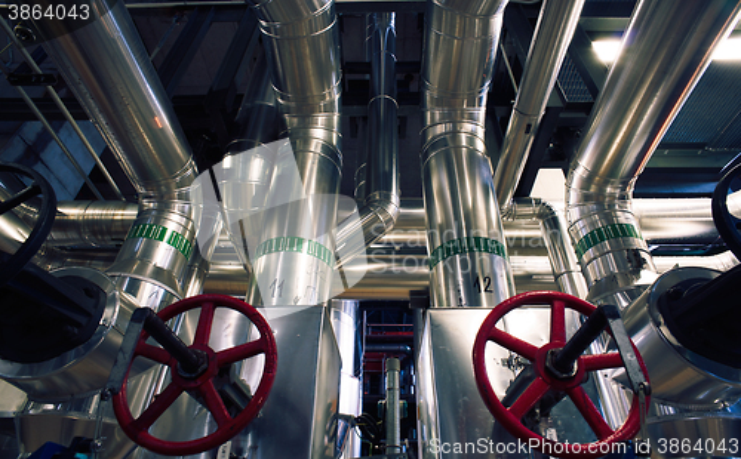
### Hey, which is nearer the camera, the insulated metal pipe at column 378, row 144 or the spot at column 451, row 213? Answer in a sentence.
The spot at column 451, row 213 is nearer the lens.

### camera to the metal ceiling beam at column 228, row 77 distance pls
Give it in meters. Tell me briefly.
Estimated at 3.39 meters.

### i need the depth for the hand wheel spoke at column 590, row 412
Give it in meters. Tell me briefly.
1.55 meters from the camera.

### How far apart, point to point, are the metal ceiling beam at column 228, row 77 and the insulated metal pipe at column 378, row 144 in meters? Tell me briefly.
~1.08 meters

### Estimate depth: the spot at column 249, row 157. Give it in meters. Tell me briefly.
2.99 meters, roughly.

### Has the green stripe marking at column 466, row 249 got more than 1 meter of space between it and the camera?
yep

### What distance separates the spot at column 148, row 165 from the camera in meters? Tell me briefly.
Roughly 2.81 meters from the viewpoint.

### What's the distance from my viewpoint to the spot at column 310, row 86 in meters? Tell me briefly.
2.83 meters.

